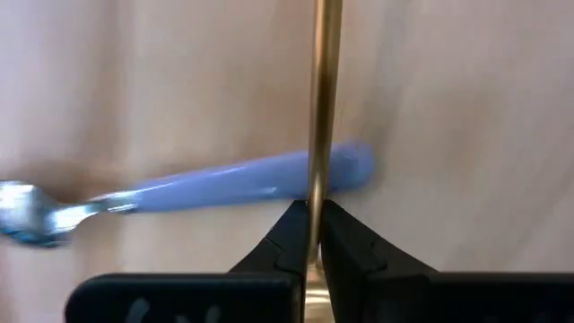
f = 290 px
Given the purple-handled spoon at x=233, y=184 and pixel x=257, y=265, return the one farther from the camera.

the purple-handled spoon at x=233, y=184

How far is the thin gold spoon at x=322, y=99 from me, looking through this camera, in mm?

89 millimetres

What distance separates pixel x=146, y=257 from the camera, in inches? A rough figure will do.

5 inches

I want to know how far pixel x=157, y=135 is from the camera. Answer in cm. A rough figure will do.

10 centimetres

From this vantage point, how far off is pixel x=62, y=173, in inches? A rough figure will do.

4 inches

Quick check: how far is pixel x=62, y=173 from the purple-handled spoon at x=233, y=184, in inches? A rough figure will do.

3 inches

